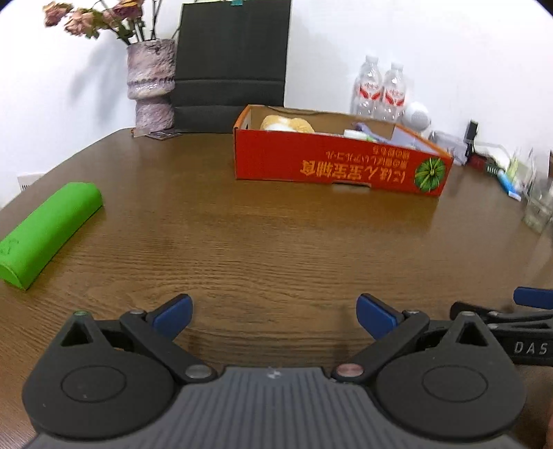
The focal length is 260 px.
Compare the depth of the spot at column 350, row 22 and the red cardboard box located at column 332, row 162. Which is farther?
spot at column 350, row 22

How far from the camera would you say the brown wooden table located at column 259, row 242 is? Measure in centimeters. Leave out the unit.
23.6

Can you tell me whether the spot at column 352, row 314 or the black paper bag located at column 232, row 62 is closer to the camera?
spot at column 352, row 314

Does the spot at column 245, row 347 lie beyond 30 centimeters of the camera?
no

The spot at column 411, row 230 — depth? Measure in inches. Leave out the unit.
10.6

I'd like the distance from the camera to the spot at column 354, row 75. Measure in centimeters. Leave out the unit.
55.3

